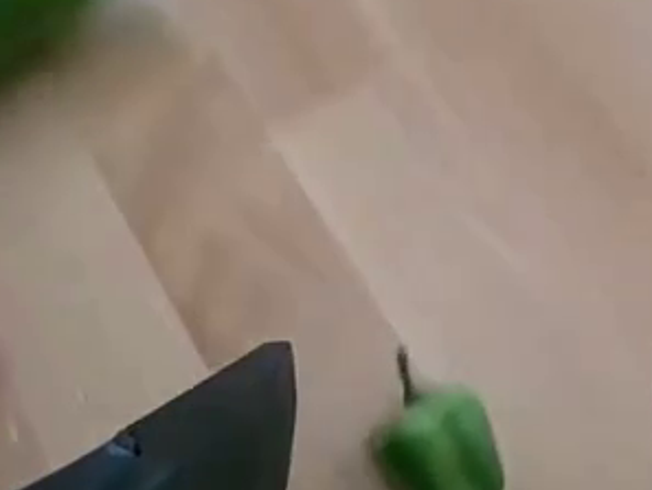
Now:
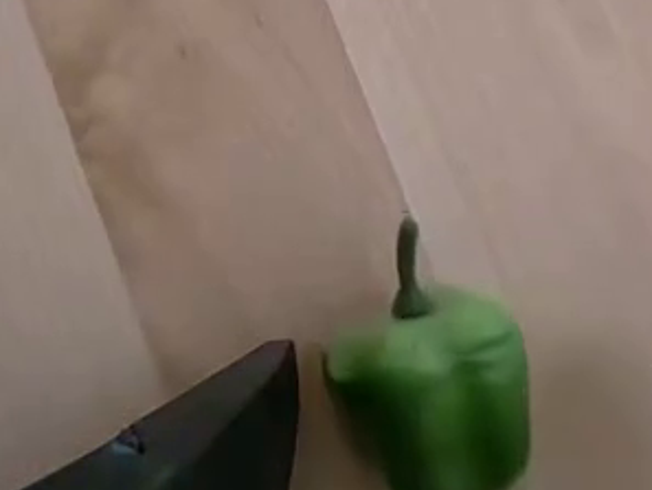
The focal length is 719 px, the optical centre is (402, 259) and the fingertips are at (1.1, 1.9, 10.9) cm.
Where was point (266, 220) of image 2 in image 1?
[320, 371]
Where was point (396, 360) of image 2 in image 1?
[407, 426]
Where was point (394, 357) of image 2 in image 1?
[406, 424]
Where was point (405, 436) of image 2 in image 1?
[420, 472]
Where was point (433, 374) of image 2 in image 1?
[430, 429]
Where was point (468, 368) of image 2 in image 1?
[451, 422]
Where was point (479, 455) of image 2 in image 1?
[470, 480]
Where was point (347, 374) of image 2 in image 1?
[382, 445]
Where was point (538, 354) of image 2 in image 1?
[505, 420]
